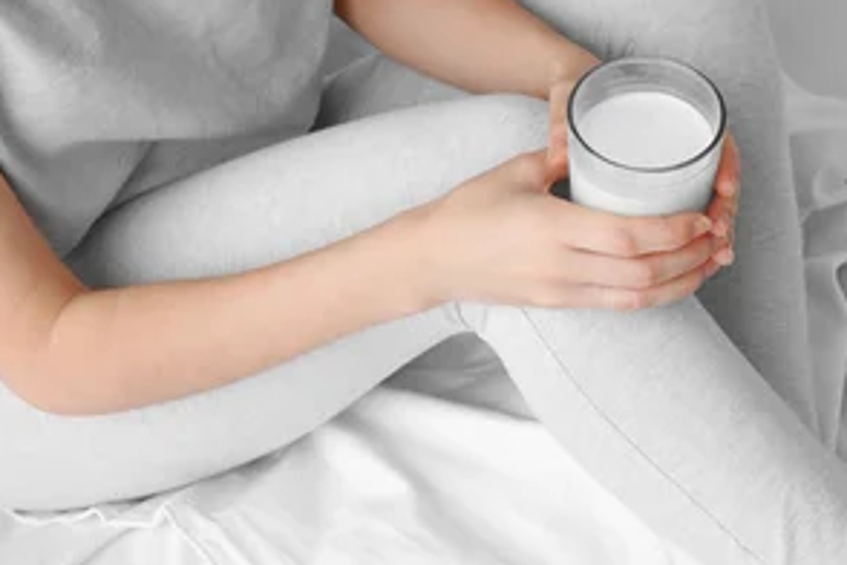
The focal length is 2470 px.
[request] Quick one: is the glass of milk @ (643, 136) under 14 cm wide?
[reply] Yes.
